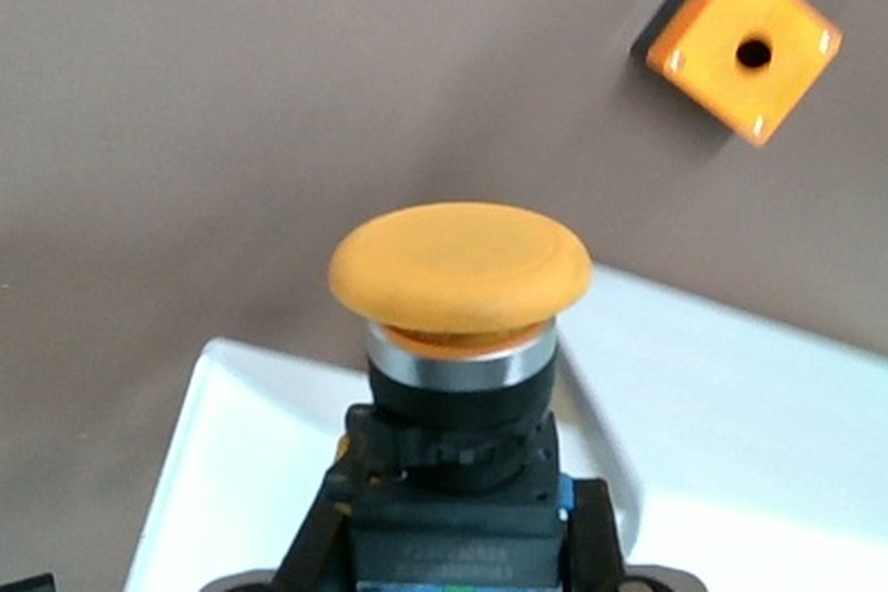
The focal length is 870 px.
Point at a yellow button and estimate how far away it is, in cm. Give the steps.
Location: (436, 272)
Endpoints: (330, 283), (589, 258)
Span in pixels = √((589 - 330)² + (283 - 258)²) = 260 px
Real span ≈ 4.1 cm
Distance from the camera = focal length · real span / span in pixels = 870 · 4.1 / 260 = 13.7 cm
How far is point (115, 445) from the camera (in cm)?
56.1
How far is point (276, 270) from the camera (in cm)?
53.8
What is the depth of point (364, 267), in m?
0.13
